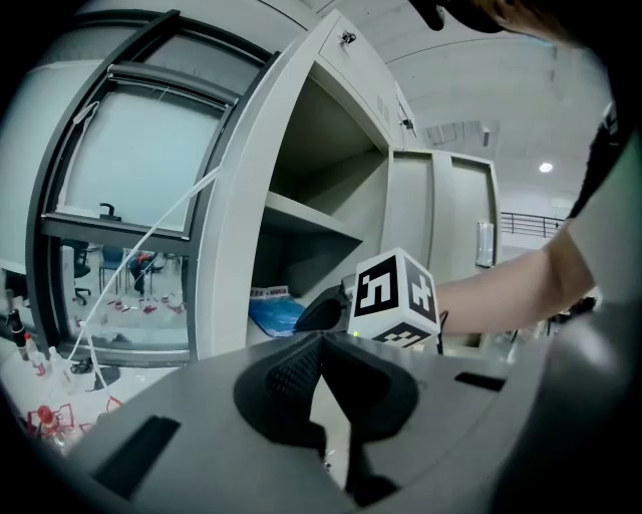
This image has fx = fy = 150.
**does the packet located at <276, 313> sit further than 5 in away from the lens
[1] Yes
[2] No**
1

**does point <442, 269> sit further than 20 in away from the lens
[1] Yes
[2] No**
2

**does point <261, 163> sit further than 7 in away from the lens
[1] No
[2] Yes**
1

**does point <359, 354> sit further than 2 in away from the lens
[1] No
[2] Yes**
2

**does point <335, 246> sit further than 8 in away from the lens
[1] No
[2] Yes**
2

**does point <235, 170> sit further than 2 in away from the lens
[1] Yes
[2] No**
1

